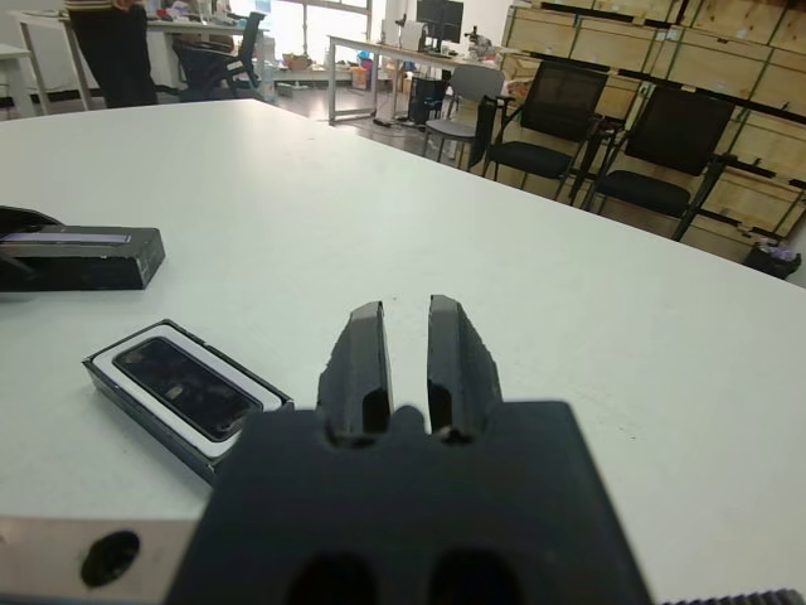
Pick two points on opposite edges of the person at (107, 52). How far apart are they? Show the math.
Real size ≈ 28.8 cm
Opposite edges: (83, 56), (148, 47)
Size in pixels = √((148 - 83)² + (56 - 47)²) = 66 px
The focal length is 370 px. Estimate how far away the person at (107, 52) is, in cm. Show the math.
Distance = focal length × real size / size in pixels = 370 × 28.8 / 66 = 161.5 cm
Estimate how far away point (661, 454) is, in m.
0.231
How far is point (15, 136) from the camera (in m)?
0.482
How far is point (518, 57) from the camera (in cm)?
224.2
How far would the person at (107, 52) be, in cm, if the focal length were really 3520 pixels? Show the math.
Distance = focal length × real size / size in pixels = 3520 × 28.8 / 66 = 1536.0 cm
